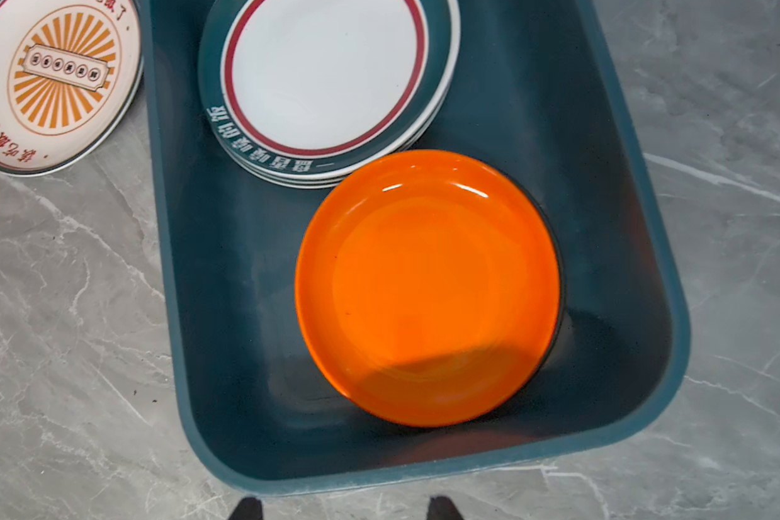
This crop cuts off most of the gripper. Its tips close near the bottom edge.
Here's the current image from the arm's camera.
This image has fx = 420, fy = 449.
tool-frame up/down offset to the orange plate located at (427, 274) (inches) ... down: 1.2
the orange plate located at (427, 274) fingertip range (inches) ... 7.3
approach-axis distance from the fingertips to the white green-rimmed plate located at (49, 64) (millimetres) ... 342
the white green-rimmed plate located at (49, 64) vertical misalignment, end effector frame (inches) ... up: 3.0
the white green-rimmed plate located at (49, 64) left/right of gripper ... left
